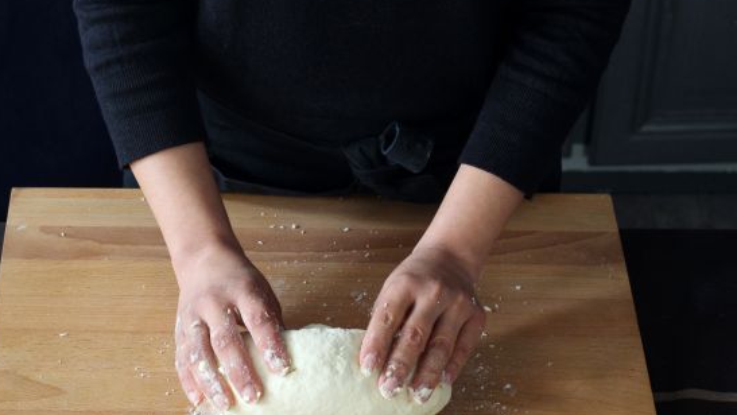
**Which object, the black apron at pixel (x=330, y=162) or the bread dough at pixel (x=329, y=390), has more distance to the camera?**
the black apron

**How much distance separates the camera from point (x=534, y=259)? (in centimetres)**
151cm

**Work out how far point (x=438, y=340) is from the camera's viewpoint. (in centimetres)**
135cm

